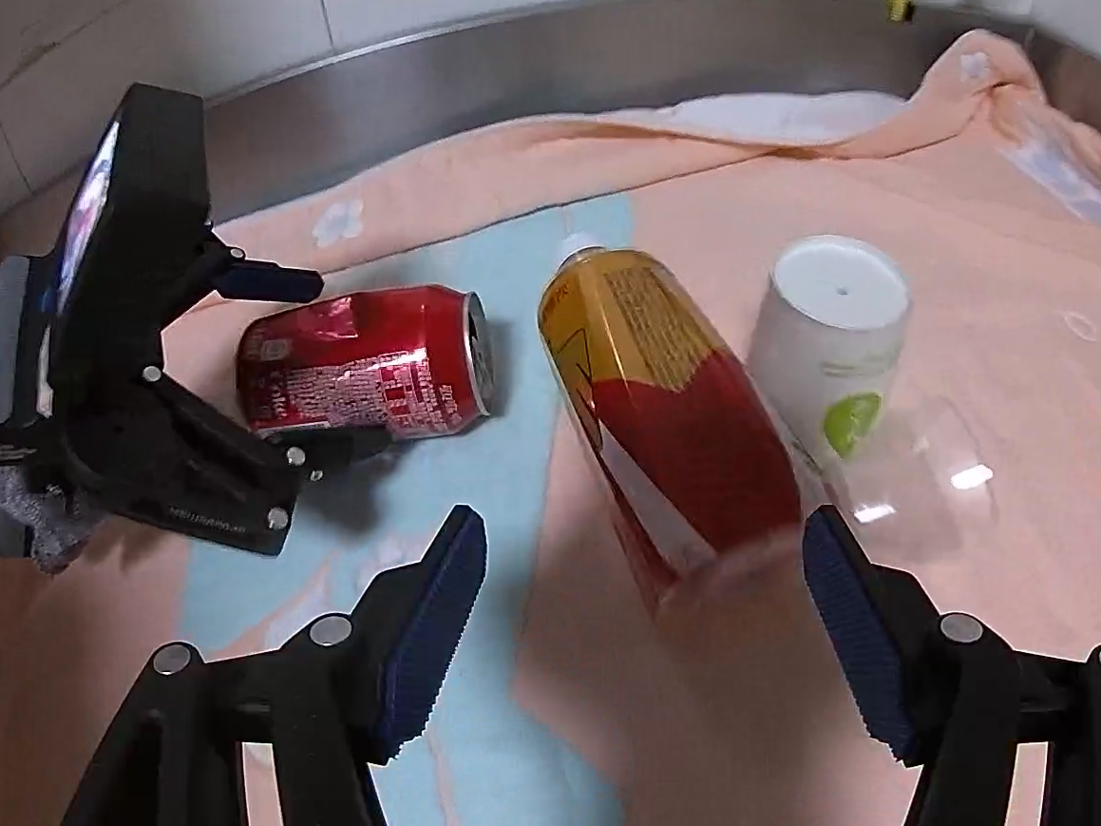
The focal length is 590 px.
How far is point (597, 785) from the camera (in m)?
0.159
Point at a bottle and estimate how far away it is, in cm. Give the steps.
Position in the image: (672, 413)
Opposite edges: (587, 443), (749, 377)
Apparent size = √((749 - 587)² + (443 - 377)²) = 175 px
True size ≈ 5.8 cm
Depth = focal length · true size / apparent size = 590 · 5.8 / 175 = 19.6 cm
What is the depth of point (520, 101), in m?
0.385
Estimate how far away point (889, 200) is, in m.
0.368
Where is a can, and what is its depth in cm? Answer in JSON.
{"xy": [374, 363], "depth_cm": 21.5}
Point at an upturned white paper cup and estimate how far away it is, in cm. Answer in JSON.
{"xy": [831, 348], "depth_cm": 18.5}
